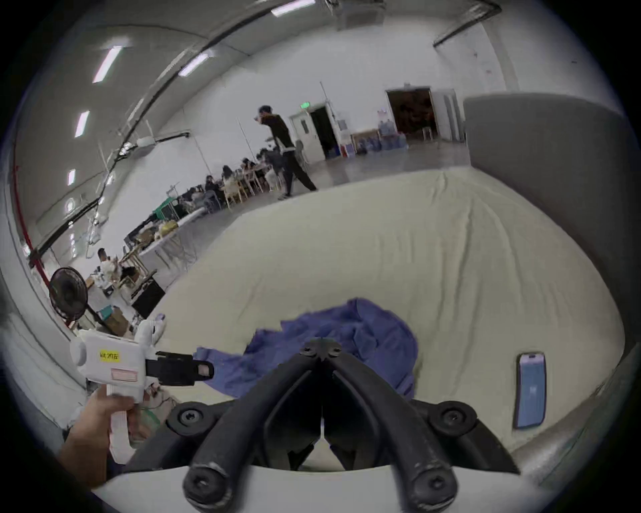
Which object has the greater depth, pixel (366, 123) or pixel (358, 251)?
Pixel (366, 123)
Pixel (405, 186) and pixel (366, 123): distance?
621 cm
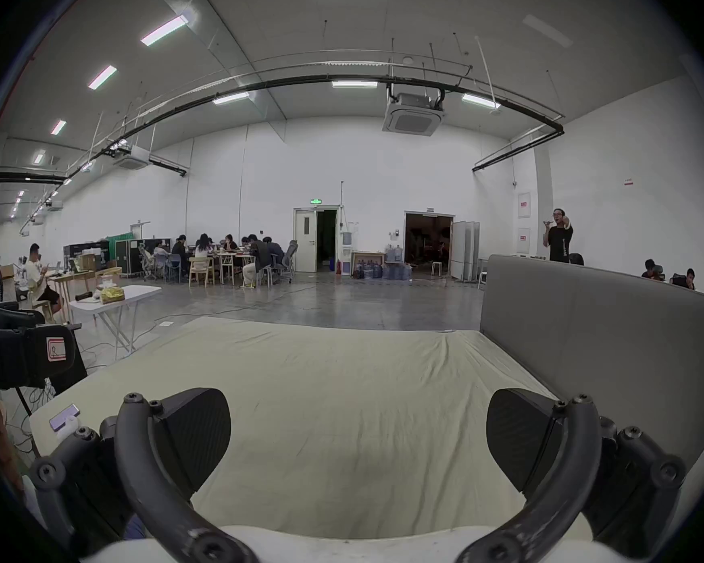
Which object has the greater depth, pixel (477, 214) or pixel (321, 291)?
Pixel (477, 214)
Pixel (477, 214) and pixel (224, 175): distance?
889 cm
